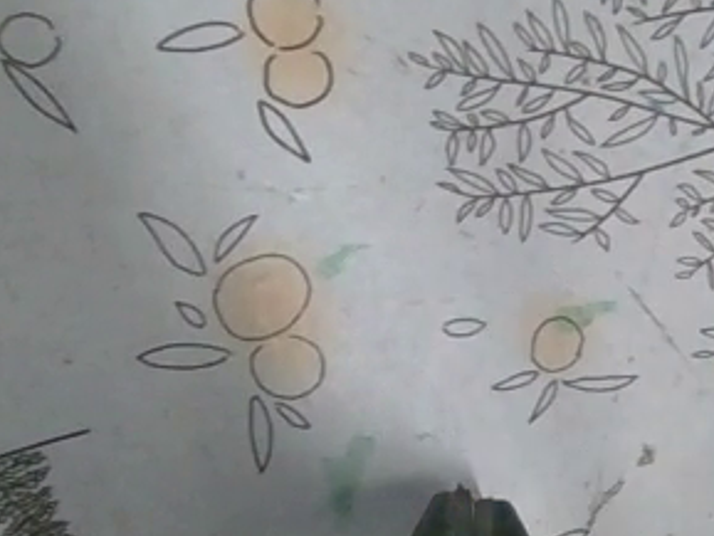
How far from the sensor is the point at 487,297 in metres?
0.150

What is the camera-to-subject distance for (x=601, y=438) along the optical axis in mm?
155

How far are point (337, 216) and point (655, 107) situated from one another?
0.166 ft

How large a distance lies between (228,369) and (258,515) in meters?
0.020

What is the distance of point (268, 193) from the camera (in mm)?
144

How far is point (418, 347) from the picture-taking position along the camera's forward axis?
0.148 meters

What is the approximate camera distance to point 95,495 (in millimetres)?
139

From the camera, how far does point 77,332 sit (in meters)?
0.138

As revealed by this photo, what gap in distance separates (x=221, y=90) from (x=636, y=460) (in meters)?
0.080

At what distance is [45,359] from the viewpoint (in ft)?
0.451

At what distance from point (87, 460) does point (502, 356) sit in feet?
0.189

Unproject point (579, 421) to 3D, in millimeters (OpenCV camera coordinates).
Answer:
(33, 23, 154)

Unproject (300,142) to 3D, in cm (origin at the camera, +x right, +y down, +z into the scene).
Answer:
(-0.7, -1.6, 14.4)

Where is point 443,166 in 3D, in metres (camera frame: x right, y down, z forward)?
(0.012, -0.014, 0.149)

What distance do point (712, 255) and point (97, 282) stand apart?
8.9 centimetres

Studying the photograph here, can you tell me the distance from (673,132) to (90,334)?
8.7 cm

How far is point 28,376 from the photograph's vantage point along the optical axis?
137 mm

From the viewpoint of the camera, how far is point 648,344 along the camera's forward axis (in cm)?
15.6
